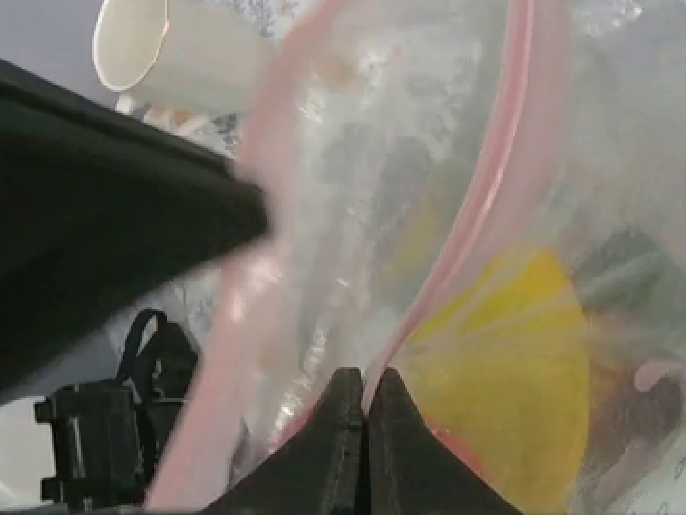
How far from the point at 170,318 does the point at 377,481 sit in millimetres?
566

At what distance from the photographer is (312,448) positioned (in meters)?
0.098

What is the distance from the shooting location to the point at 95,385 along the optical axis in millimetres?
494

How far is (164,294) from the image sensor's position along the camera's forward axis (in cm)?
64.2

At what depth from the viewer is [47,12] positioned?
61.9cm

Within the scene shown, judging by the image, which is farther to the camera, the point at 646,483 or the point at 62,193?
the point at 646,483

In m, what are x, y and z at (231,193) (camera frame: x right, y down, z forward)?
(-0.023, -0.013, 0.159)

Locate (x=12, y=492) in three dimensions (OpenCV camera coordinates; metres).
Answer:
(-0.191, 0.136, 0.437)

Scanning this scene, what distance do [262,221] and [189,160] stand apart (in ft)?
0.068

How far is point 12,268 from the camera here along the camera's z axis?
0.146 meters

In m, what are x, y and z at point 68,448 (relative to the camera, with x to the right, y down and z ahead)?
(-0.169, 0.118, 0.466)

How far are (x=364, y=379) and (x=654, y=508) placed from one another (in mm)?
301

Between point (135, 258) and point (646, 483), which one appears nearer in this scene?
point (135, 258)

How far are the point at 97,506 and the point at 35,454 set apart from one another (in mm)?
50

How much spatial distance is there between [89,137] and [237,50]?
413 millimetres

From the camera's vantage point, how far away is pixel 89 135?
141 mm

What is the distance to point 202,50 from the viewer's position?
510 millimetres

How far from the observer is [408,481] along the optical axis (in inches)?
3.40

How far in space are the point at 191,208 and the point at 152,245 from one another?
11mm

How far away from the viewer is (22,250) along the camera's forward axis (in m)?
0.145
